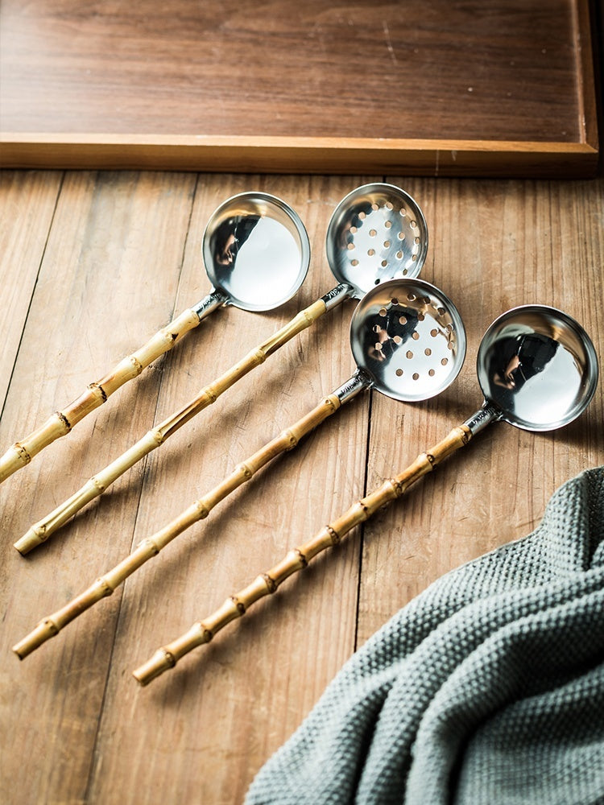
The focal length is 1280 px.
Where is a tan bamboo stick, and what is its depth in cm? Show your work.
Pixel: (300, 556)
Opposite edges: (136, 679), (469, 428)
Size in the image = sqrt((469 - 136)**2 + (679 - 428)**2) = 417 px
Physical size ~ 22.5 cm
Depth = focal length * physical size / size in the image = 1280 * 22.5 / 417 = 69.1 cm
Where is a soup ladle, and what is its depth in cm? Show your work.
Pixel: (514, 392)
Opposite edges: (140, 682), (581, 331)
Size in the image = sqrt((581 - 140)**2 + (682 - 331)**2) = 564 px
Physical size ~ 32.4 cm
Depth = focal length * physical size / size in the image = 1280 * 32.4 / 564 = 73.5 cm
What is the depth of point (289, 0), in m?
0.882
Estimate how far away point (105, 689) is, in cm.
68.0
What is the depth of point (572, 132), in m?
0.828
